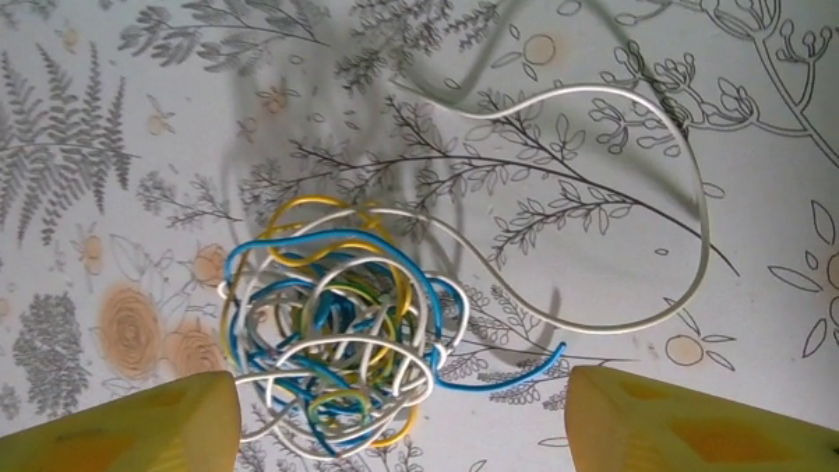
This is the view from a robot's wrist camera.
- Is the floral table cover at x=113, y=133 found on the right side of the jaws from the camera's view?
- no
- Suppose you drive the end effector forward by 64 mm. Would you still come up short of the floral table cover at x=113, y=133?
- yes
